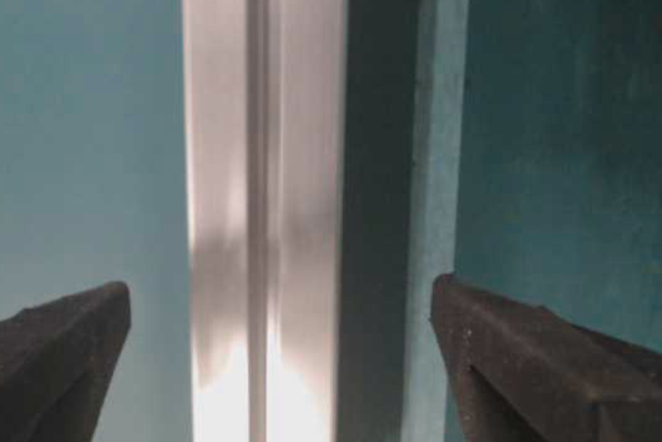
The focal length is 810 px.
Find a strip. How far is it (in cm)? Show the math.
Location: (431, 261)
Edges: (409, 252), (453, 254)
Apparent span = √((453 - 409)² + (254 - 252)²) = 44 px
Physical span ≈ 1.1 cm
Distance from the camera = focal length · physical span / apparent span = 810 · 1.1 / 44 = 20.3 cm
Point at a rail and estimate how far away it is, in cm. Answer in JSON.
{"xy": [263, 261], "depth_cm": 15.2}
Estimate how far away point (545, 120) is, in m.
0.19
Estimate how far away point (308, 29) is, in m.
0.14
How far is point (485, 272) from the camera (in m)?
0.20
